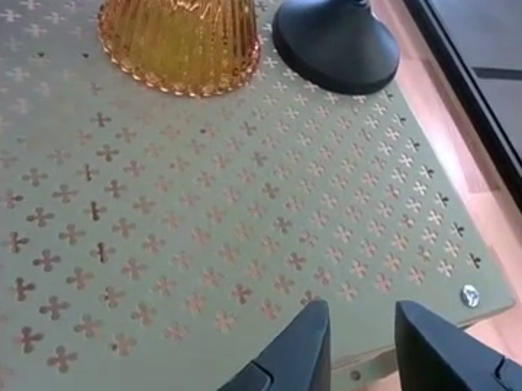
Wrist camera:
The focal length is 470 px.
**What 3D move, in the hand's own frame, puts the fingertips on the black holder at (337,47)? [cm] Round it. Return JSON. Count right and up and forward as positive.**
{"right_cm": -1, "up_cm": 7, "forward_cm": 15}

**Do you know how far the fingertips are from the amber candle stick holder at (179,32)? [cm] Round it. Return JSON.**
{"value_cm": 15}

